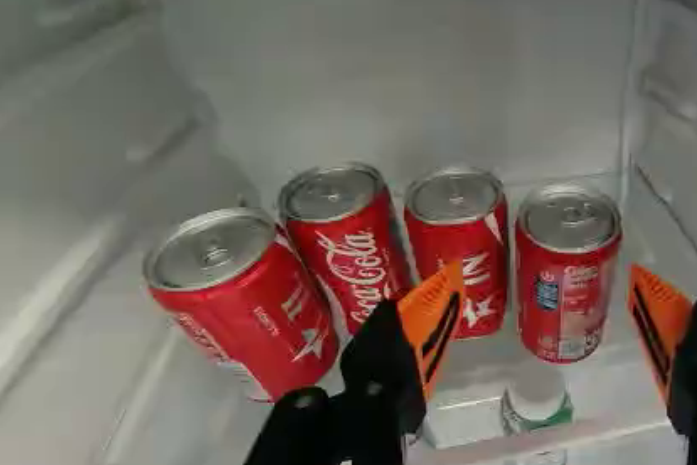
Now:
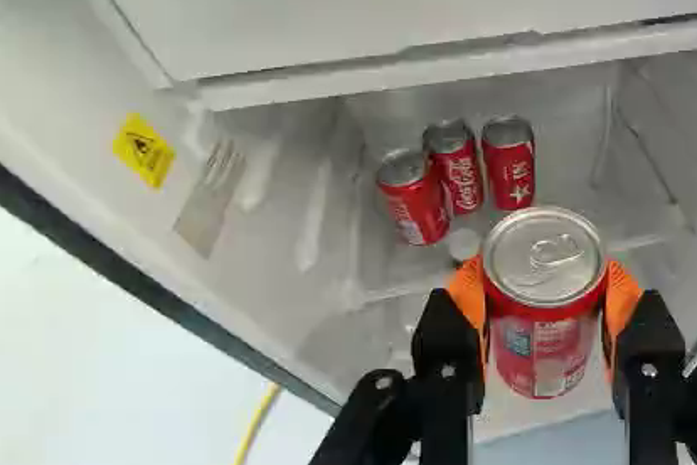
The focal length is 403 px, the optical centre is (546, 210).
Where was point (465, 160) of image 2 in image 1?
[362, 239]
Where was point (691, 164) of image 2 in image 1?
out of view
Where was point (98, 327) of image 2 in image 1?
out of view
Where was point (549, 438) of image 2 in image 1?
out of view
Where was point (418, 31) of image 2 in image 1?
out of view
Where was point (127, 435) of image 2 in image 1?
out of view
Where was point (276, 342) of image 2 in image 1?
out of view
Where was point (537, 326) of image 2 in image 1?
moved
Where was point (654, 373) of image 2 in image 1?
on the gripper
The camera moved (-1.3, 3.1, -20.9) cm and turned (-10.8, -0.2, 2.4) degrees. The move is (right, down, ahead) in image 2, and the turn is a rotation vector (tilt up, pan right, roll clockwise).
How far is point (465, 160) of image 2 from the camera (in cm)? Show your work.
In image 1: (362, 239)
Lens distortion: small
Corrected for the turn = (362, 239) rotated by (10.8, 0.2, -2.4) degrees = (363, 171)
Shift in x = 363 - 465 = -102 px
Pixels from centre = 363 - 546 = -183 px
Depth = (focal length × move right - pixels from centre × move ahead) / shift = (403 × (-1.3) - (-183) × (-20.9)) / (-102) = (-523.9 - 3824.7) / (-102) = -4348.6 / (-102) = 42.6 cm
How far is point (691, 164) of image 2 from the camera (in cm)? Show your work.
In image 1: out of view, so can't triangulate
Depth ≈ 44.7 cm
